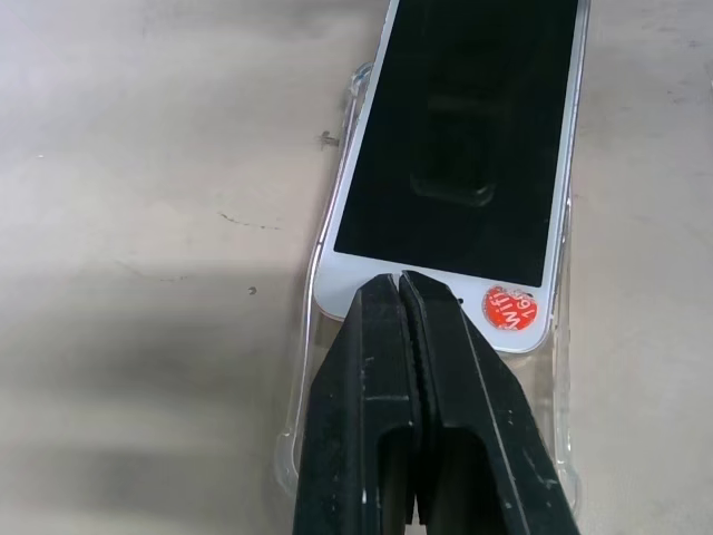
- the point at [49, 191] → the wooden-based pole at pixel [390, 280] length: No wooden-based pole visible.
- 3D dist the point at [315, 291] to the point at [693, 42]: 13 centimetres.
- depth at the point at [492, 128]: 12 centimetres.
